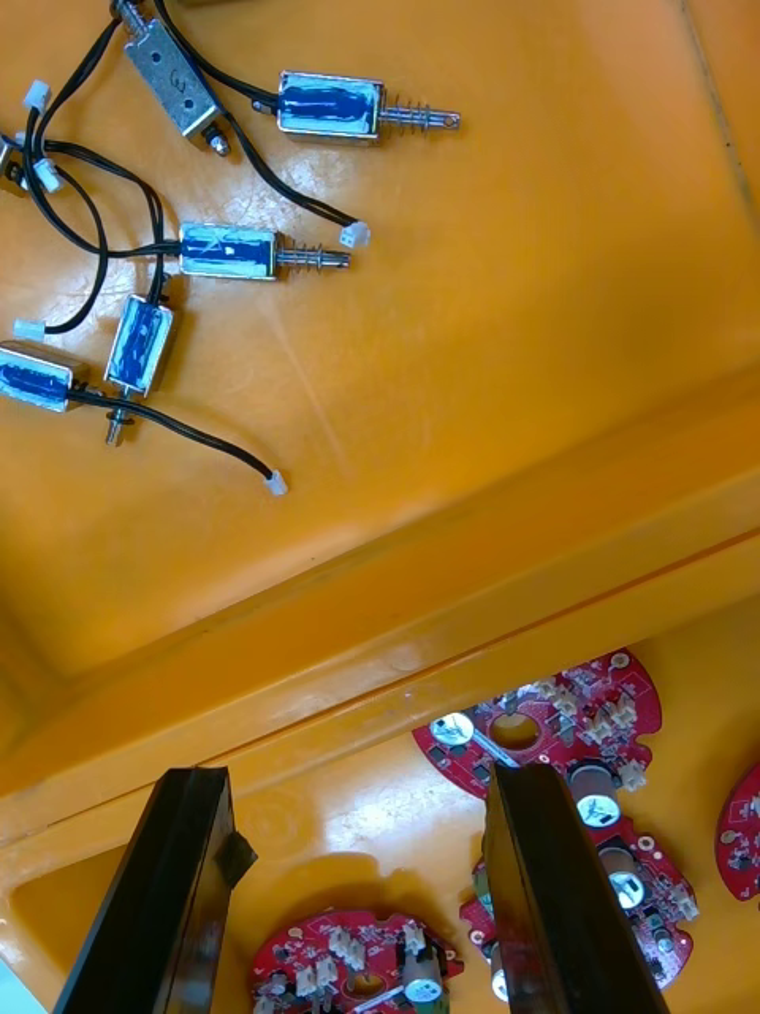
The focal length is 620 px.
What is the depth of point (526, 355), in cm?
20.9
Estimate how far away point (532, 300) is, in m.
0.204
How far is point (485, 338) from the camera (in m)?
0.208
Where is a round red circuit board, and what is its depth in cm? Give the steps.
Location: (276, 973)
Edges: (254, 962), (461, 962)
Size in the image = 461 − 254 = 207 px
True size ≈ 9.2 cm
Distance = focal length × true size ÷ size in the image = 620 × 9.2 ÷ 207 = 27.6 cm
